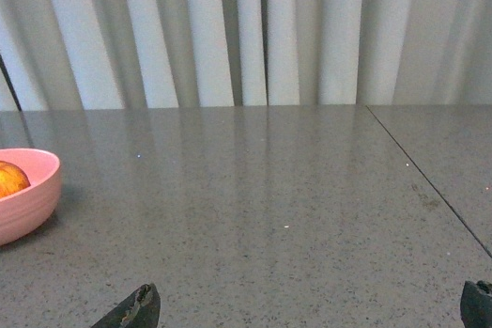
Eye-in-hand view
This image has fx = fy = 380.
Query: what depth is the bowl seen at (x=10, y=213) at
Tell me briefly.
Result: About 0.295 m.
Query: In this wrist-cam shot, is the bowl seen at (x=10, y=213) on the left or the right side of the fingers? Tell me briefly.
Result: Left, no doubt.
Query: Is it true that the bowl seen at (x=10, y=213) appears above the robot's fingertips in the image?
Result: Yes.
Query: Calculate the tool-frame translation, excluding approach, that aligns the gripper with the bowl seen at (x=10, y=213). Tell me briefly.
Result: Shift 0.214 m left and 0.082 m down.
